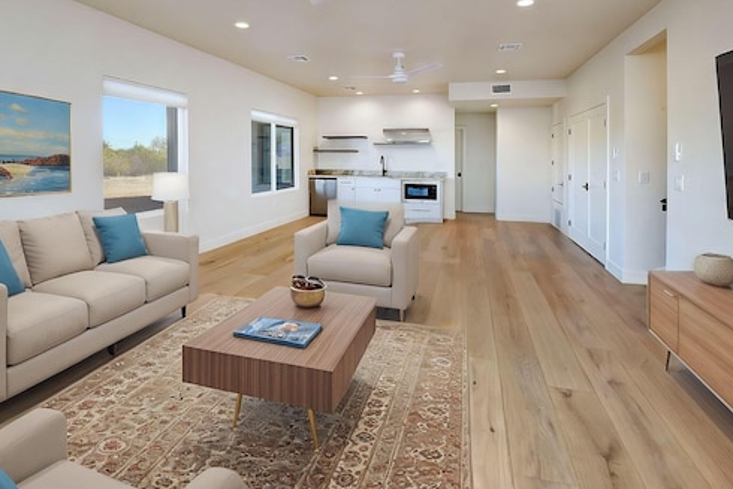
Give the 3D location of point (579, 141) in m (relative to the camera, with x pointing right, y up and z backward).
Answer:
(3.19, 1.56, -6.97)

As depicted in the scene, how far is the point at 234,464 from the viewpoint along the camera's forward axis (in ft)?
6.52

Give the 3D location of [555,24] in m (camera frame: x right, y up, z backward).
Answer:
(1.95, 2.28, -4.73)

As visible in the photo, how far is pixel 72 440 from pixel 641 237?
520 centimetres

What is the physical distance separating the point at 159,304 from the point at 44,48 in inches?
93.4

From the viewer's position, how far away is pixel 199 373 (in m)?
2.10

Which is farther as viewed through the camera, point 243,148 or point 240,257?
point 243,148

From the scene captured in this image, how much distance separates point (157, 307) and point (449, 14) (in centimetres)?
368

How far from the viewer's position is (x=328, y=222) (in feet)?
14.3

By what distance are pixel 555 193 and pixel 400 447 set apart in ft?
25.7

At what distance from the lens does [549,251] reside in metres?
6.55

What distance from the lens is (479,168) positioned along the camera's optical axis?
11.1 m

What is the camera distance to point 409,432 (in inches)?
89.2

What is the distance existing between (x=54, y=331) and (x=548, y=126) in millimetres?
9214

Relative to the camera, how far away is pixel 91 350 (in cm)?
274

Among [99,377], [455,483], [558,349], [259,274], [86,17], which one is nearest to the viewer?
[455,483]

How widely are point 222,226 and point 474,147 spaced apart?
22.6 ft

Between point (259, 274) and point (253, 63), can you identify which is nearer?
point (259, 274)

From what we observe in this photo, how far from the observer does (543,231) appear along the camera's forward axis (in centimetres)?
846

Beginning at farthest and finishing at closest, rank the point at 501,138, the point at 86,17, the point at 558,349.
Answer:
the point at 501,138, the point at 86,17, the point at 558,349

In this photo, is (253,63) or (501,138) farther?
(501,138)

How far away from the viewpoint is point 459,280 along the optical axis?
5002 mm

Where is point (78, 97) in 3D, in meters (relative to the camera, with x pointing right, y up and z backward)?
(-2.61, 1.33, -3.98)
